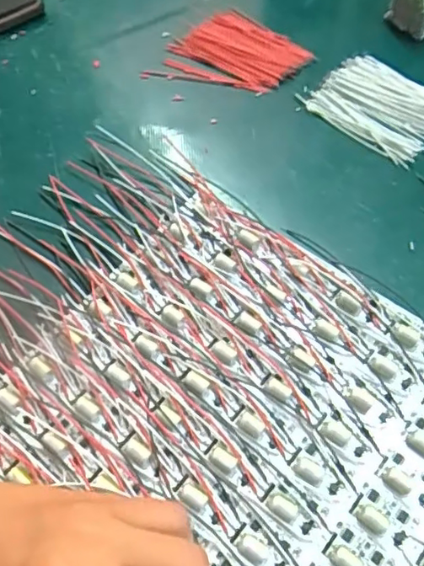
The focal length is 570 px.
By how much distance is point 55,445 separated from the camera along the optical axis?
27.3 centimetres

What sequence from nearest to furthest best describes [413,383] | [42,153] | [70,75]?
[413,383] → [42,153] → [70,75]

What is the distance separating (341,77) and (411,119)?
5.8 centimetres

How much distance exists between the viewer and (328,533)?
10.01 inches

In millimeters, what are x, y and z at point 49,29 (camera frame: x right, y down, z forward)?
(-128, -199, 457)

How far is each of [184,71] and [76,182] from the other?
0.405 ft

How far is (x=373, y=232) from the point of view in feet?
1.123

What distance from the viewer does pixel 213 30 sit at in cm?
43.2

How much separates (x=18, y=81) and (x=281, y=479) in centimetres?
34.0

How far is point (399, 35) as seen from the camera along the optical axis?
17.23 inches

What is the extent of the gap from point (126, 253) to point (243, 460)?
139 millimetres

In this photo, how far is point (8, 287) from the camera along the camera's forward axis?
1.058 feet

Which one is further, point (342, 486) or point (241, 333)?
point (241, 333)

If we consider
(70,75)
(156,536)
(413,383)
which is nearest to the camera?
(156,536)

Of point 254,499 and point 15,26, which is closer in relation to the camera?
point 254,499

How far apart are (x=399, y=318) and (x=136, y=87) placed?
0.248 meters

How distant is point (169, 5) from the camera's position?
0.457 m

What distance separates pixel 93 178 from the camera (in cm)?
36.7

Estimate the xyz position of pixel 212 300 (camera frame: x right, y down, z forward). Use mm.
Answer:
(0, 10, 318)

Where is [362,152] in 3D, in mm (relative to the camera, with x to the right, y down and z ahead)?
(98, -85, 375)

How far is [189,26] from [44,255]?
21.7 centimetres

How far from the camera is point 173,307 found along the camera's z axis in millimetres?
313
